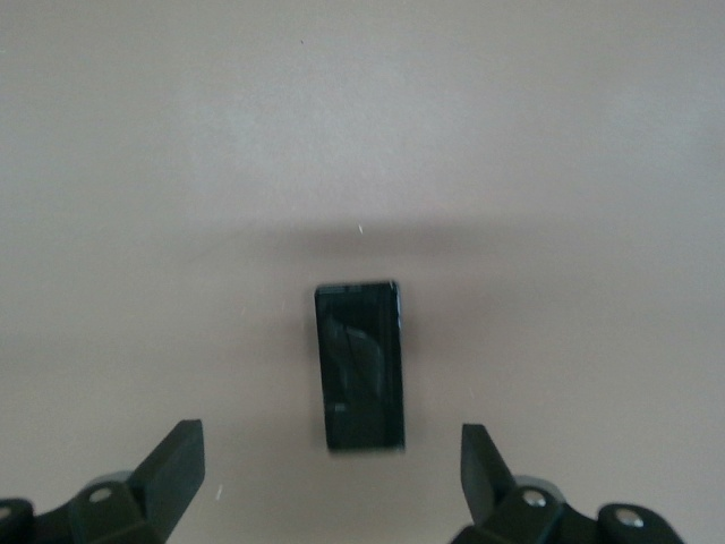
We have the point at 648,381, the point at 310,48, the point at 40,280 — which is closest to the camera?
the point at 310,48

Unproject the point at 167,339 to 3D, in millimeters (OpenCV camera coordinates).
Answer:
(-173, 57, 381)

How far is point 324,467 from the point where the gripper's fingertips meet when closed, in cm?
27.2

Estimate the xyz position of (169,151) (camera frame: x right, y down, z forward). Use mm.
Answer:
(-158, -99, 351)

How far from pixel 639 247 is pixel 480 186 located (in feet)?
0.489

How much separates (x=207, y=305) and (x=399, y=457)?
0.727 ft

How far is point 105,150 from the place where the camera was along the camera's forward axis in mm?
350

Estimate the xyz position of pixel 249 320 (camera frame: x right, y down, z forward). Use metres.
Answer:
(-0.100, 0.040, 0.379)

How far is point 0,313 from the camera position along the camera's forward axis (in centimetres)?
37.3

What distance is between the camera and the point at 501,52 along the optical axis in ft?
1.122

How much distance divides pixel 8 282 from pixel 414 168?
35.5 cm

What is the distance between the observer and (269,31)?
0.336 metres

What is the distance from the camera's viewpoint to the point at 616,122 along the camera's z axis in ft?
1.160

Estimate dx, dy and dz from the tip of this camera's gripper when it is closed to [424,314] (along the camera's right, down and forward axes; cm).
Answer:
(6.2, -2.4, 21.7)

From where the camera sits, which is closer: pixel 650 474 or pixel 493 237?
pixel 493 237

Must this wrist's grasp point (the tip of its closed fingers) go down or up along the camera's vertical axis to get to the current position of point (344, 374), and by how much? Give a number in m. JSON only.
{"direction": "down", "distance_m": 0.028}

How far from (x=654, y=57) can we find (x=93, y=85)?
44.3 cm

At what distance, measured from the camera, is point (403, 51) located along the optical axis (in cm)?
34.1

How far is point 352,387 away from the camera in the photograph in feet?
1.261

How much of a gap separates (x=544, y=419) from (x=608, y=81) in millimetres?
295

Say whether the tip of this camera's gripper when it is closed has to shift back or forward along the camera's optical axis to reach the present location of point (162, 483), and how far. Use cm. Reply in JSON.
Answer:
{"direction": "back", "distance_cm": 4.4}

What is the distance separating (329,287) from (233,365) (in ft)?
0.367

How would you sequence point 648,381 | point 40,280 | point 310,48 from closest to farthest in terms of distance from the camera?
point 310,48 → point 40,280 → point 648,381

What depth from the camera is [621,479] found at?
414 millimetres

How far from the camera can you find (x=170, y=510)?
0.124 m

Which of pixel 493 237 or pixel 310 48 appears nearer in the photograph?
pixel 310 48

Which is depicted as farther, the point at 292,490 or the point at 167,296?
the point at 292,490
